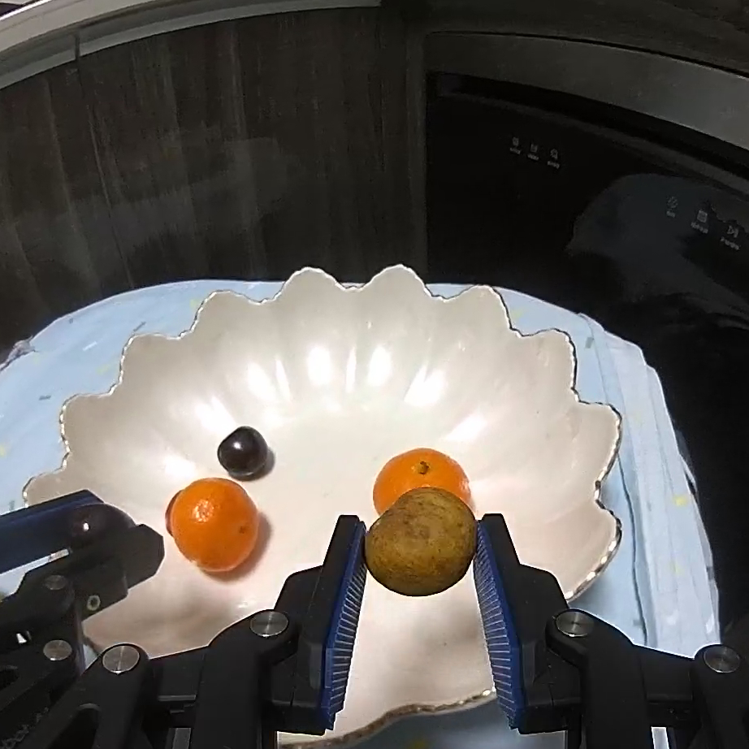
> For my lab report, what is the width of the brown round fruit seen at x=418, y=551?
About 26 mm
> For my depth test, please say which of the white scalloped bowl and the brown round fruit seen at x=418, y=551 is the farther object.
The white scalloped bowl
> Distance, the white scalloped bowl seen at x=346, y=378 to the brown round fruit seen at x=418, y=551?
About 223 mm
